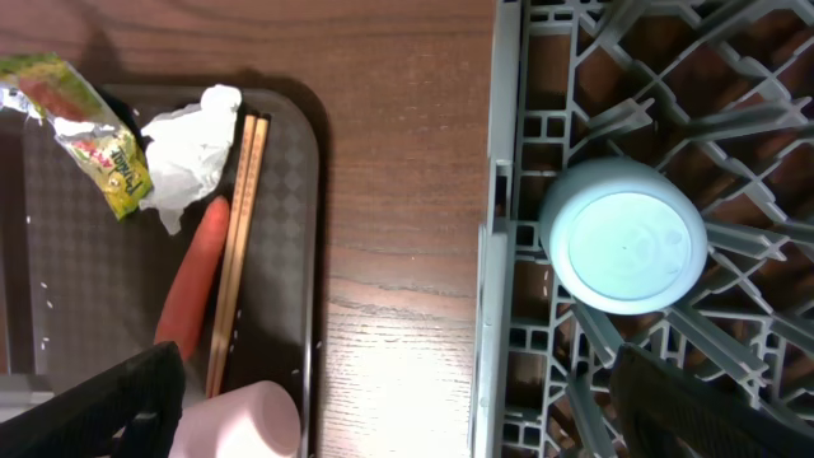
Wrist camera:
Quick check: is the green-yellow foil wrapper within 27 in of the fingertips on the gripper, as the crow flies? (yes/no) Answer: Yes.
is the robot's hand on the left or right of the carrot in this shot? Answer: right
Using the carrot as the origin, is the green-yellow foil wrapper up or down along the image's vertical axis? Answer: up
